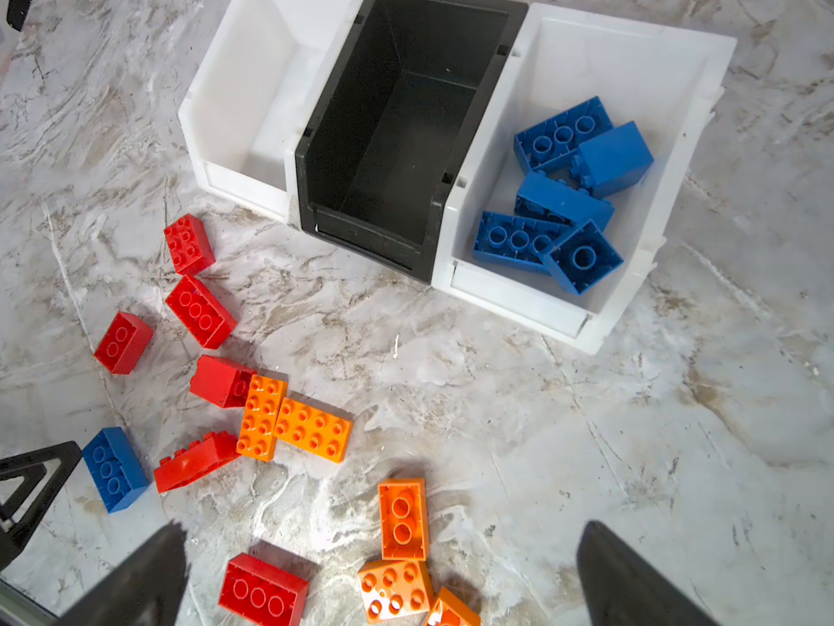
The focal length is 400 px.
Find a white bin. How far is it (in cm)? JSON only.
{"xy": [650, 68], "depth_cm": 25.4}
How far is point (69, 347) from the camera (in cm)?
43.1
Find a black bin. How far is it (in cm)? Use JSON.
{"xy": [393, 125], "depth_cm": 36.1}
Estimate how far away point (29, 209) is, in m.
0.483
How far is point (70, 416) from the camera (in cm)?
41.5
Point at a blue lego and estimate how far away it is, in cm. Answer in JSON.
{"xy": [111, 460], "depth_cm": 36.8}
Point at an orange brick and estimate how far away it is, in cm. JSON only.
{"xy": [397, 592], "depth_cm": 28.2}
